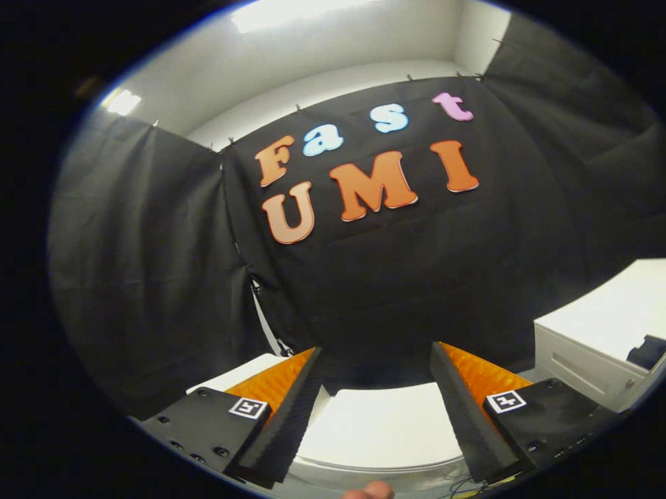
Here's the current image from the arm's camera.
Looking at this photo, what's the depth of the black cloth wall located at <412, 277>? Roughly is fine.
1.05 m
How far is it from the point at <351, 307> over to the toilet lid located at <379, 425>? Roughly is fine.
0.80 m
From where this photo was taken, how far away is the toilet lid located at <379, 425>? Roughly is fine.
0.41 m
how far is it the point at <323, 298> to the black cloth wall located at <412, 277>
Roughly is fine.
0.51 m
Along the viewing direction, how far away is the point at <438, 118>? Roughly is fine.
0.95 m
